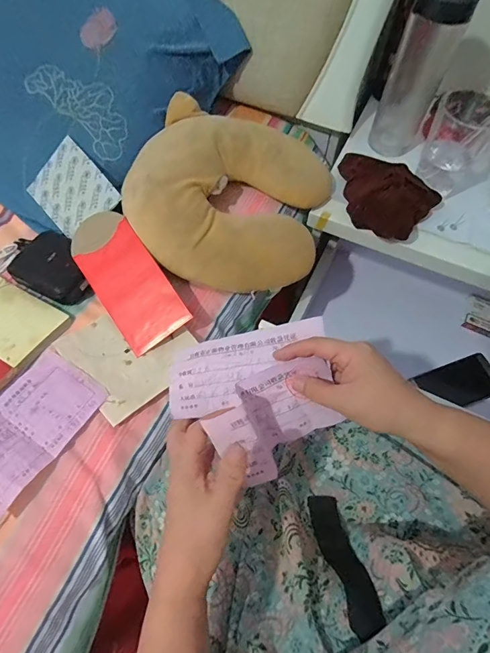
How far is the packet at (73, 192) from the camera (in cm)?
52.4
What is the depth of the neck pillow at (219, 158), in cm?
52.4
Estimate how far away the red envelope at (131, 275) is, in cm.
48.5
